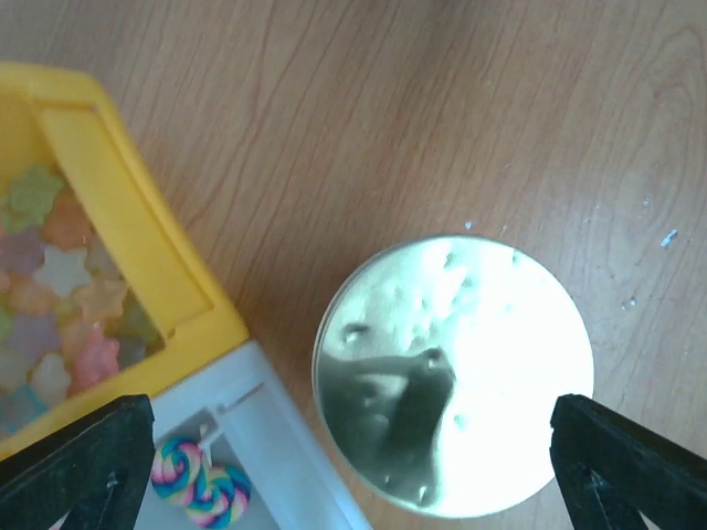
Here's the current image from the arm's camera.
[request] Measured from the camera, is the yellow bin seen at (134, 211) farther than the spot at pixel (531, 123)?
A: Yes
B: No
[reply] B
[request] Next: depth of the spot at pixel (177, 451) minus depth of the spot at pixel (122, 398).
A: 3.3 inches
B: 2.0 inches
[reply] A
[request] Give me the depth of the spot at pixel (675, 311).
A: 4.0 inches
B: 2.1 inches
C: 1.1 inches
D: 7.8 inches
[reply] D
[request] In terms of depth, which comes first from the camera: the spot at pixel (582, 261) or the spot at pixel (104, 474)?
A: the spot at pixel (582, 261)
B: the spot at pixel (104, 474)
[reply] B
[request] Estimate the real-world distance between the spot at pixel (104, 474) and the spot at pixel (177, 451).
A: 1.5 inches
B: 6.7 inches
C: 4.1 inches
D: 2.5 inches
[reply] C
